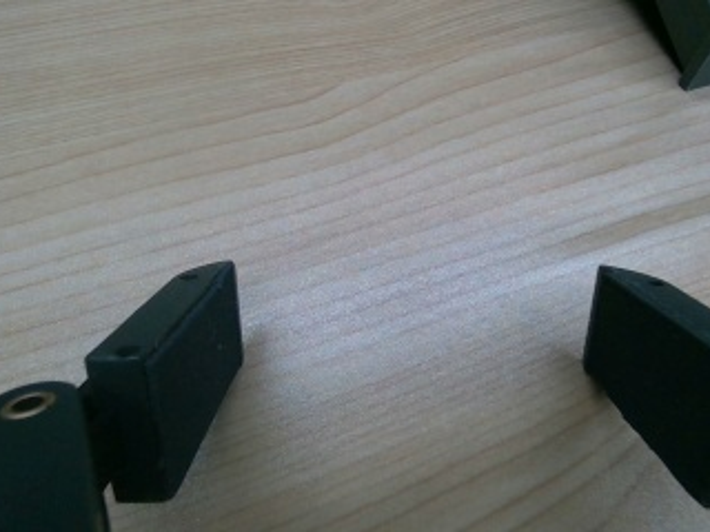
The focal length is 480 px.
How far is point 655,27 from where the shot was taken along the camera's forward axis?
0.535 ft

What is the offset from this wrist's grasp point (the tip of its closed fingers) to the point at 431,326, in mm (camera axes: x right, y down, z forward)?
(5, 7, 2)

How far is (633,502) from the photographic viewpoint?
96 millimetres

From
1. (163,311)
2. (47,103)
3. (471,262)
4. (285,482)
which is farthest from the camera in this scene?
(47,103)

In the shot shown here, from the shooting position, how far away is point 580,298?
117 mm

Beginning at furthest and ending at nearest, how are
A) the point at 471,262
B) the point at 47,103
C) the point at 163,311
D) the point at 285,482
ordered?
the point at 47,103 > the point at 471,262 > the point at 285,482 > the point at 163,311

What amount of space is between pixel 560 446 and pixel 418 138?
0.090 metres

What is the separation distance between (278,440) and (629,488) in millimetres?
74

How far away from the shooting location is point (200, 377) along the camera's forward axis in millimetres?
79

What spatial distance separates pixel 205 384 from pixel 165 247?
0.058 m

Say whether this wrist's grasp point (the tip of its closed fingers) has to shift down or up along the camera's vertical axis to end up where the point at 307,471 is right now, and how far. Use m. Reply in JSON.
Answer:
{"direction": "down", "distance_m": 0.035}

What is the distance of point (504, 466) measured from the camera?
0.100m

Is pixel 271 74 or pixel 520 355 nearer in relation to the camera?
pixel 520 355

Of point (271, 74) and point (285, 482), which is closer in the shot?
point (285, 482)

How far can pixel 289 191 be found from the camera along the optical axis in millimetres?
134

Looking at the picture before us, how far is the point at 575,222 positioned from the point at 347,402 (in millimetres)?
77

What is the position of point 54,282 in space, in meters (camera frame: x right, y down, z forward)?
(-0.075, 0.004, 0.122)

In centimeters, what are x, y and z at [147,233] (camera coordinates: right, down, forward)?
(-5.5, -0.9, 12.8)

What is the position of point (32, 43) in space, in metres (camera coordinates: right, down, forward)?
(-0.109, -0.075, 0.164)

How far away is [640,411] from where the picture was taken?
0.071 metres

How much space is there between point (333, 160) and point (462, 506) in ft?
0.308

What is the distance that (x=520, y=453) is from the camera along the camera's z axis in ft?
0.331

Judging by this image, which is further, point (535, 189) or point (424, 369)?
point (535, 189)

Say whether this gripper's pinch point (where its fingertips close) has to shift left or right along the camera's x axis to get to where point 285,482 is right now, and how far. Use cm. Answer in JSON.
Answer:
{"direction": "left", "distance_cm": 2.7}

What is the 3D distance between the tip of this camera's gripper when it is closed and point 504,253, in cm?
3.0

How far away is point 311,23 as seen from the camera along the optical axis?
16.7cm
